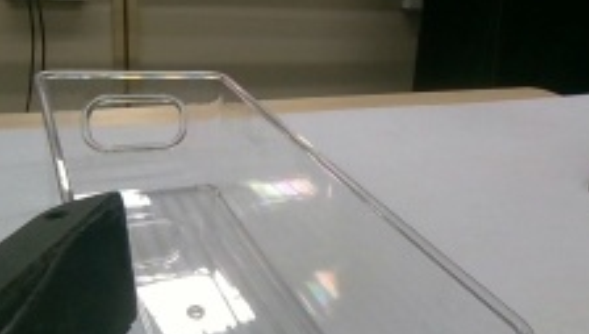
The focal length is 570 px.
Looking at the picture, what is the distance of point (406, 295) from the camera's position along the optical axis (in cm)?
18.6

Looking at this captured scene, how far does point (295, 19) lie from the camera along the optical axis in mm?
1781

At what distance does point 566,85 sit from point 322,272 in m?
1.54

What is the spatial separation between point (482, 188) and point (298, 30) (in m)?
1.46

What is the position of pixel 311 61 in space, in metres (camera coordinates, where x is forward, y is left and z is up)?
(1.869, -0.061, 0.342)

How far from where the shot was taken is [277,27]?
176.0 cm

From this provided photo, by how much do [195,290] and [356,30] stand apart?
173.8 cm

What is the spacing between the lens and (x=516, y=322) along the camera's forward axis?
0.465 feet

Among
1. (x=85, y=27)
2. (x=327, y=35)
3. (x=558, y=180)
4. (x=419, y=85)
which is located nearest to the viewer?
(x=558, y=180)

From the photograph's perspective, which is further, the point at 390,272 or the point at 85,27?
the point at 85,27

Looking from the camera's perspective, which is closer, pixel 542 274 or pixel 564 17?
pixel 542 274

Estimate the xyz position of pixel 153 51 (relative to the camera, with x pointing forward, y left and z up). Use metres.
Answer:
(1.599, 0.378, 0.315)

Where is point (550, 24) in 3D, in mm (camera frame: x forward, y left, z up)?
(1584, -739, 409)

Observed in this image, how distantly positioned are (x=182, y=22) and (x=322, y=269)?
57.72 inches

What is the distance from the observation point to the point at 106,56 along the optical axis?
1.51m

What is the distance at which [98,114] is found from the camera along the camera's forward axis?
333 millimetres

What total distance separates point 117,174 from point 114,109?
3.8cm

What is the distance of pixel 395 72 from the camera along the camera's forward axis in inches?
81.60

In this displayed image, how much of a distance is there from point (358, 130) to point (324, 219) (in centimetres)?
27.3

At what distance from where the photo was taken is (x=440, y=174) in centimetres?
42.1

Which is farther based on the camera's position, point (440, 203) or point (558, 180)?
point (558, 180)

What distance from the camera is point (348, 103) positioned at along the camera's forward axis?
63.6 centimetres

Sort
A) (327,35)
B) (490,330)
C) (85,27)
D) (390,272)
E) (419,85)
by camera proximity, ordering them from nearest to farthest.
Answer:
(490,330), (390,272), (85,27), (419,85), (327,35)
